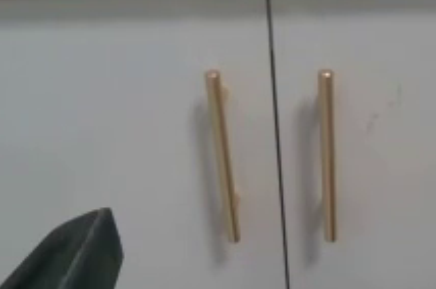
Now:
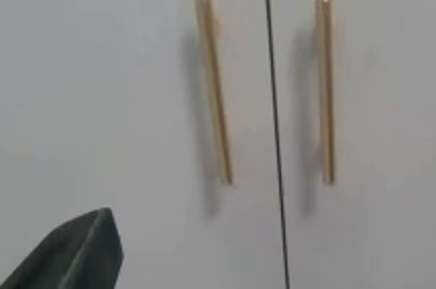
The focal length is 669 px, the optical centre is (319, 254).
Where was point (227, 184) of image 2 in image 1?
[233, 241]
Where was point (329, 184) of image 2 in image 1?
[330, 240]
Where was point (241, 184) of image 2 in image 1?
[246, 240]
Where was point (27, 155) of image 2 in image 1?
[44, 211]
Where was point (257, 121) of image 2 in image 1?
[263, 180]
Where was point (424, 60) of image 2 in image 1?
[421, 125]
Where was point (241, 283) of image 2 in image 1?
out of view
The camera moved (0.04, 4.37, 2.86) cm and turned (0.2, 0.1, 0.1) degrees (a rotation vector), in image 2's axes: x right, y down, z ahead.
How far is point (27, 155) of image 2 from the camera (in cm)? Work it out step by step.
Match in image 1: (44, 211)
Lens distortion: small
Corrected for the turn = (44, 211) rotated by (-0.2, -0.1, -0.1) degrees = (43, 214)
Parallax in y = 214 - 155 = 59 px
Pixels from centre = 214 - 254 = -40 px
Depth = (focal length × move down - pixels from centre × move ahead) / parallax = (669 × 4.37 - (-40) × 2.86) / 59 = (2923.53 - (-114.4)) / 59 = 3037.93 / 59 = 51.5 cm
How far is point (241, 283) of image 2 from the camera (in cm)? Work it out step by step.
Match in image 1: out of view, so can't triangulate
Depth ≈ 59.9 cm
